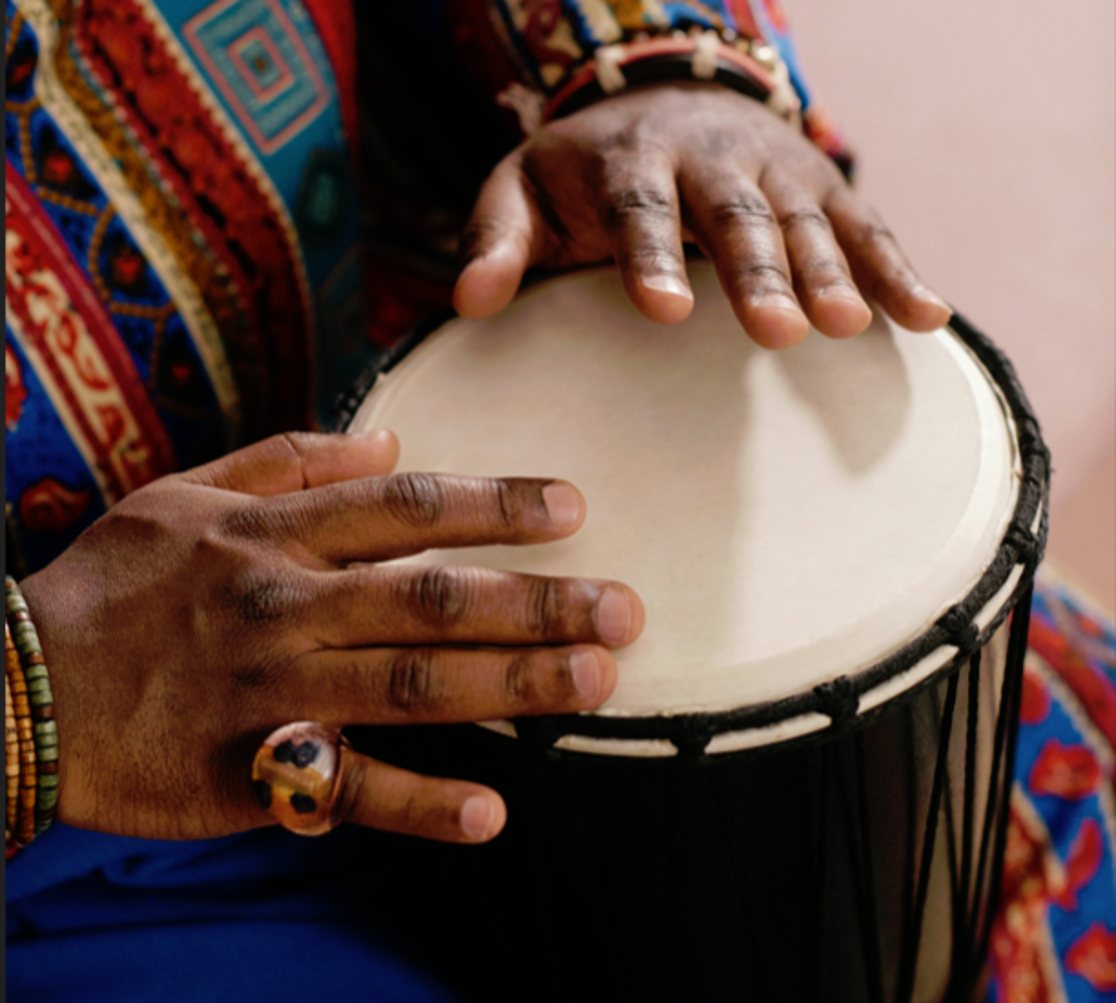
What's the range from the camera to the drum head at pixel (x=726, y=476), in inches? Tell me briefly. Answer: Roughly 18.5 in from the viewpoint.
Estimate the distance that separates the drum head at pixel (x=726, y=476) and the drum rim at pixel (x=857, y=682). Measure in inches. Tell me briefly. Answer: ~3.2 in
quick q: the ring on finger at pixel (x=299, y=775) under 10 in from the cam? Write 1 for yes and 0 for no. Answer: 0
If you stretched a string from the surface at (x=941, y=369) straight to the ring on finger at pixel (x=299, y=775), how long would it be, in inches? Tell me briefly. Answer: approx 9.9 in
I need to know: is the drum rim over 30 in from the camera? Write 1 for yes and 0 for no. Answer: 0
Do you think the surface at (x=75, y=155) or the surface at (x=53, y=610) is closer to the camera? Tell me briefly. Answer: The surface at (x=53, y=610), I think.
